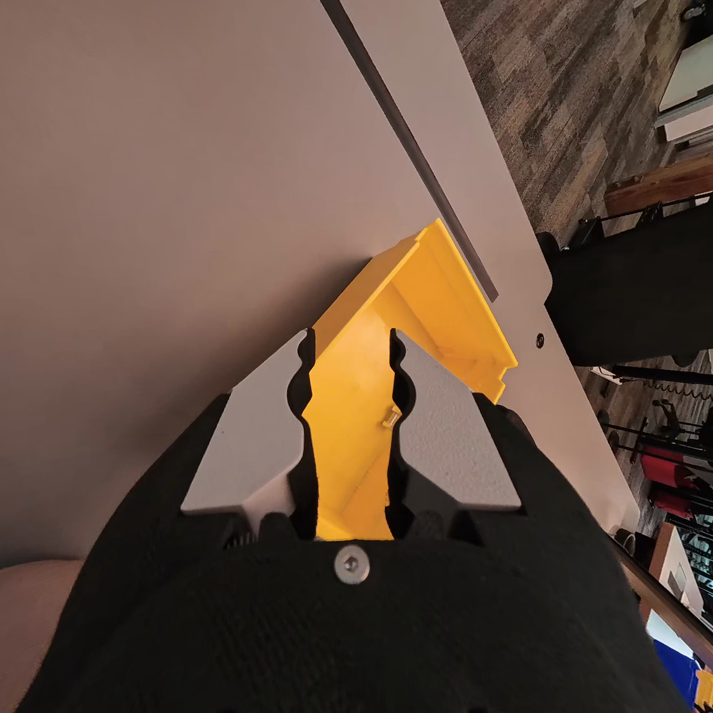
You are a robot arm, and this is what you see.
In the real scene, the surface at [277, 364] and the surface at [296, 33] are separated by 14.5 in, point to point.
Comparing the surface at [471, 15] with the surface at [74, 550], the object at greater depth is the surface at [471, 15].
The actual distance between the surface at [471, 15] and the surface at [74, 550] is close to 87.2 in.
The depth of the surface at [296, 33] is 11.4 in.
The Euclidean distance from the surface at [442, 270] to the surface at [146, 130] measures 11.2 in.
